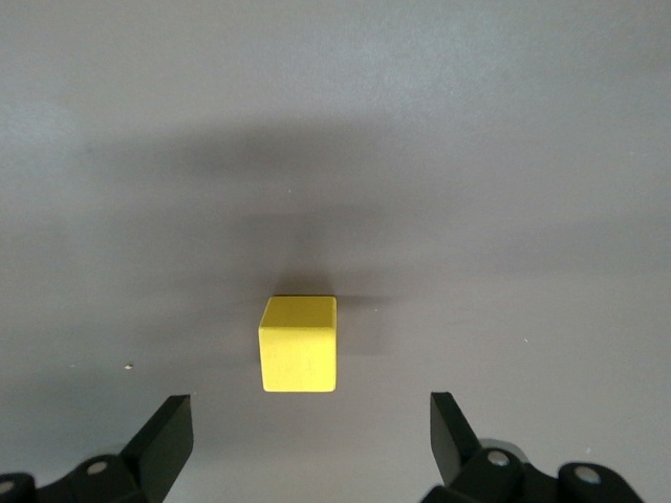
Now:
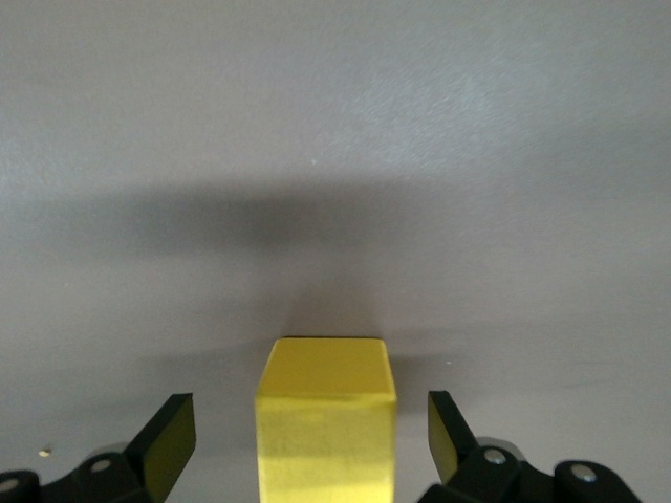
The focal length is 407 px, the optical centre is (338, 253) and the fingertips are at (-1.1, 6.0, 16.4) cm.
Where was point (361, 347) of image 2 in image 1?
[320, 300]
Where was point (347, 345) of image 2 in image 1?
[313, 299]
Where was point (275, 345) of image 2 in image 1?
[268, 301]
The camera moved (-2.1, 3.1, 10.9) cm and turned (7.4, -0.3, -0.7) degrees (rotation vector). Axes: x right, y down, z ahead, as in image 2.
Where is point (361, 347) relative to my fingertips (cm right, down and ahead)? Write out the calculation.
Match in image 1: (320, 300)
Lens distortion: small
Without the rotation = (320, 300) rotated by (-7.4, 0.3, 0.7) degrees = (321, 354)
Parallax in x = 321 - 361 = -40 px
Pixels from centre = 321 - 338 = -17 px
Depth = (focal length × move right - pixels from centre × move ahead) / parallax = (407 × (-2.1) - (-17) × 10.9) / (-40) = (-854.7 - (-185.3)) / (-40) = -669.4 / (-40) = 16.7 cm
Right of the camera = (x - centre x) × depth / focal length = (361 - 338) × 16.7 / 407 = 0.9 cm
Down from the camera = (y - centre y) × depth / focal length = (347 - 253) × 16.7 / 407 = 3.9 cm
Offset = (right, down, depth) - fingertips = (0.9, 3.9, 16.7) - (-1.1, 6.0, 16.4) = (2.0, -2.1, 0.3) cm
Between the fingers? no
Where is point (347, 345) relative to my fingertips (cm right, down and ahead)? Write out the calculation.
Match in image 1: (313, 299)
Lens distortion: small
Without the rotation = (313, 299) rotated by (-7.4, 0.3, 0.7) degrees = (314, 353)
Parallax in x = 314 - 347 = -33 px
Pixels from centre = 314 - 338 = -24 px
Depth = (focal length × move right - pixels from centre × move ahead) / parallax = (407 × (-2.1) - (-24) × 10.9) / (-33) = (-854.7 - (-261.6)) / (-33) = -593.1 / (-33) = 18.0 cm
Right of the camera = (x - centre x) × depth / focal length = (347 - 338) × 18.0 / 407 = 0.4 cm
Down from the camera = (y - centre y) × depth / focal length = (345 - 253) × 18.0 / 407 = 4.1 cm
Offset = (right, down, depth) - fingertips = (0.4, 4.1, 18.0) - (-1.1, 6.0, 16.4) = (1.5, -1.9, 1.6) cm
Between the fingers? no
